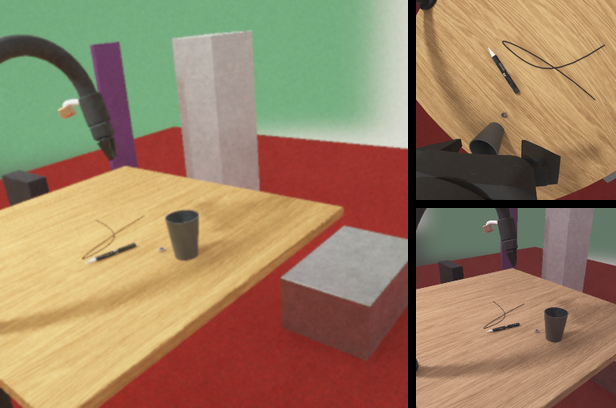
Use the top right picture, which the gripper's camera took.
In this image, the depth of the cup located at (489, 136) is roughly 35.9cm.
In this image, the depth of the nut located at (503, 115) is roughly 42.1cm.
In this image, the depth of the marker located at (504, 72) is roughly 35.9cm.
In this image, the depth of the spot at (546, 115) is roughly 39.5cm.
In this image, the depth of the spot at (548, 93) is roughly 36.8cm.
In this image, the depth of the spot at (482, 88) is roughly 40.7cm.
